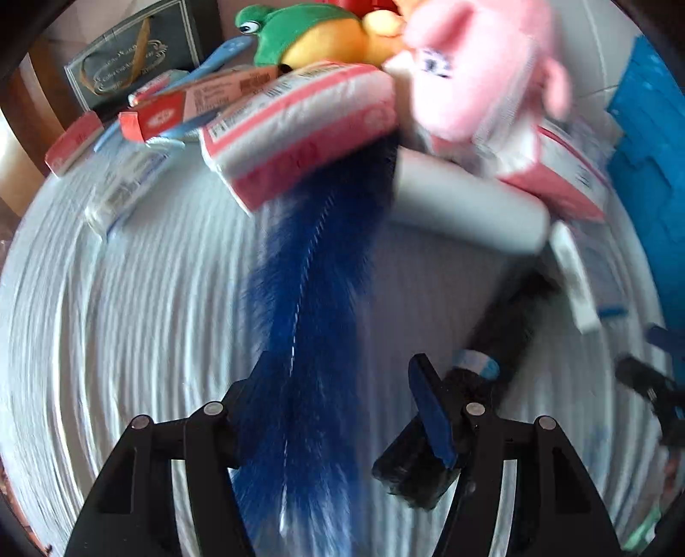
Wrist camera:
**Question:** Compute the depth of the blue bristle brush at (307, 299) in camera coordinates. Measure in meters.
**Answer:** 0.147 m

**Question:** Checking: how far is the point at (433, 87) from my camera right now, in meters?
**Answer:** 0.096 m

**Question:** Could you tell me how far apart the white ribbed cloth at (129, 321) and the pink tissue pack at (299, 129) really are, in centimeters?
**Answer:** 17.0 cm

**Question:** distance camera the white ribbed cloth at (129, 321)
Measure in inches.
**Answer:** 5.5 in

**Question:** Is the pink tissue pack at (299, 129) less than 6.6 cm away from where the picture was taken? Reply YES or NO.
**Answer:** NO

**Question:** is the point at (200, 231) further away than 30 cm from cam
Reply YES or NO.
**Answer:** NO

